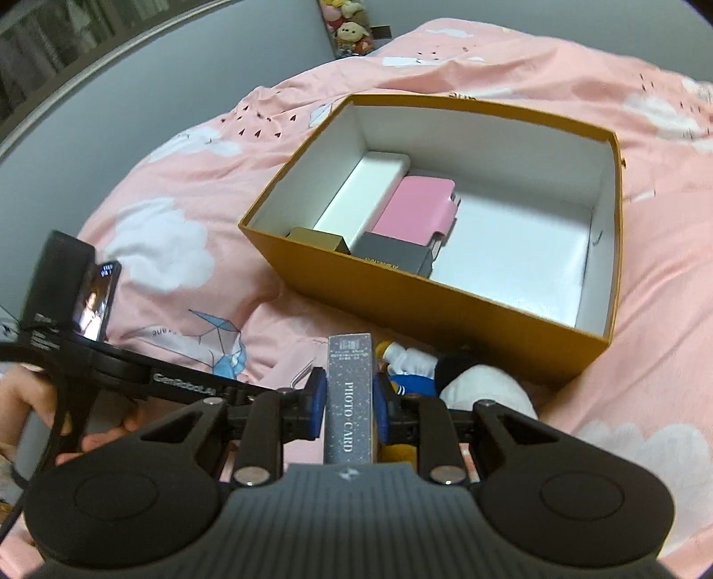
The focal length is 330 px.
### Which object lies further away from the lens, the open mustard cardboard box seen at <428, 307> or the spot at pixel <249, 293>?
the spot at pixel <249, 293>

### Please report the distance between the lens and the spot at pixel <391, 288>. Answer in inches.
around 8.5 in

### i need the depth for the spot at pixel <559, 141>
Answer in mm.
around 233 mm

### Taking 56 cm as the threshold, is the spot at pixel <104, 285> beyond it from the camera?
no

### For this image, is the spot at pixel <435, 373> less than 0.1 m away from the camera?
no

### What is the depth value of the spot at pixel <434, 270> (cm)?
around 31.0 cm

